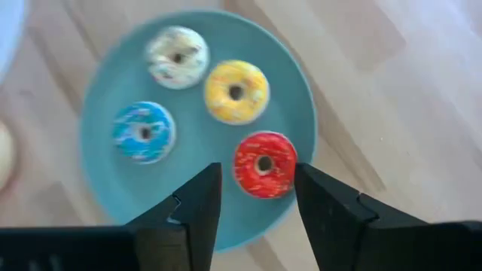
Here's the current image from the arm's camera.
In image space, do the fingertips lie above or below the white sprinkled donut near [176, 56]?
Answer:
below
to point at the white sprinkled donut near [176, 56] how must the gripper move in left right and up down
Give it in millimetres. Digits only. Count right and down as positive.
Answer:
-59, -45
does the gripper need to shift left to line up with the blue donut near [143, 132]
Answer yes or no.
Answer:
yes
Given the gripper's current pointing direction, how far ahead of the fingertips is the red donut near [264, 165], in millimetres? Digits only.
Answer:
64
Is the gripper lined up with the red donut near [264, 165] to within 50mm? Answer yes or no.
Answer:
yes
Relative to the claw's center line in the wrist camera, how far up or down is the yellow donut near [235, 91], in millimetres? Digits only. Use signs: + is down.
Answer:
-20
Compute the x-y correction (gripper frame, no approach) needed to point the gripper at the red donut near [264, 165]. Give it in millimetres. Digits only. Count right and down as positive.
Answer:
8, 29
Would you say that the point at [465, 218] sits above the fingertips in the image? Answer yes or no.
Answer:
no
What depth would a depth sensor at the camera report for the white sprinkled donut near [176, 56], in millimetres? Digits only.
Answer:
189
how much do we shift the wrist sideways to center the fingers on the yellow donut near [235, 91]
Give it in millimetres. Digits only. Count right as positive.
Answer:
-14
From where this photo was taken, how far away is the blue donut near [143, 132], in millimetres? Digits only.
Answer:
192
